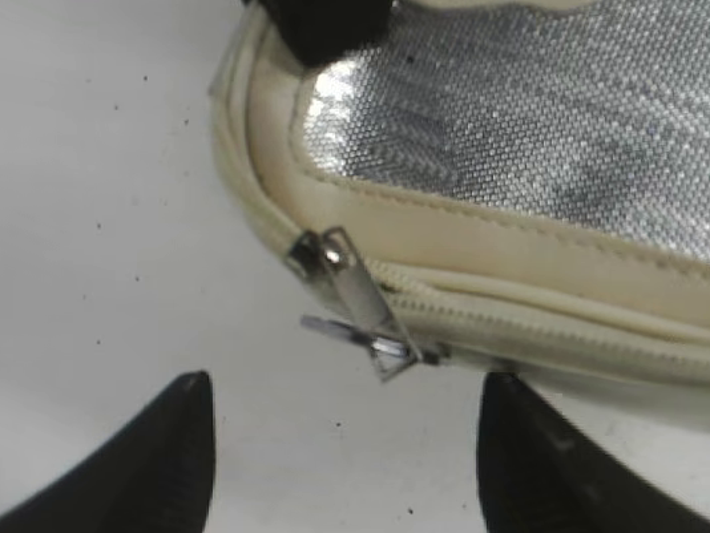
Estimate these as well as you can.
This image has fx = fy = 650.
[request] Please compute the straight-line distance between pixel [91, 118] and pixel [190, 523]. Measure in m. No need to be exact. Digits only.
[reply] 0.24
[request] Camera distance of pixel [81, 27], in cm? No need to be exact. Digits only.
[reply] 31
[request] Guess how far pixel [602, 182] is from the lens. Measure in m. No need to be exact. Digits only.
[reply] 0.11
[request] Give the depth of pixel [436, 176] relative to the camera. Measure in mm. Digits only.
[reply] 112
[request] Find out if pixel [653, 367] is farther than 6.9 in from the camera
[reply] no
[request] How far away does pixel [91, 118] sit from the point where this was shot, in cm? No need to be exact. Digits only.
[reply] 30
